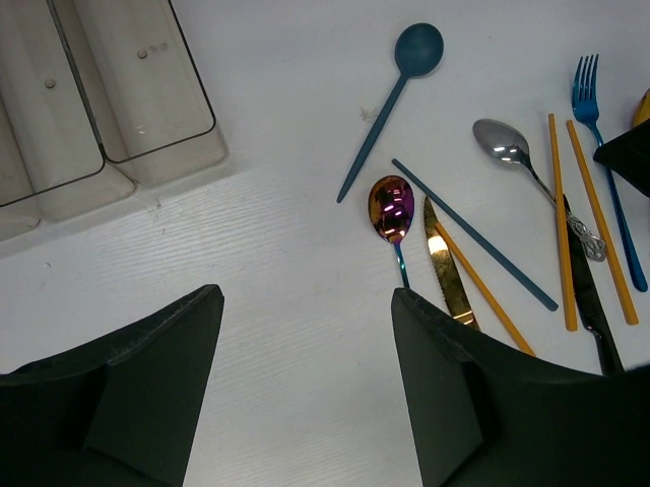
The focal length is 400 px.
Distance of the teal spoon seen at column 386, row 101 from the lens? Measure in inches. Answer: 14
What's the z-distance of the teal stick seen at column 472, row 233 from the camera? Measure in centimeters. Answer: 33
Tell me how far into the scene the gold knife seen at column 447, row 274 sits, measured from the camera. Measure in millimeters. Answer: 328
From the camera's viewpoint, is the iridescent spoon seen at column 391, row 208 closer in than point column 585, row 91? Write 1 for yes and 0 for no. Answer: 1
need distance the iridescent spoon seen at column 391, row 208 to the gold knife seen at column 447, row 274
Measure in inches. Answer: 3
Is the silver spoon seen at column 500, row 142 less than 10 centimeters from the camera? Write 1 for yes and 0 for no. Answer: 0
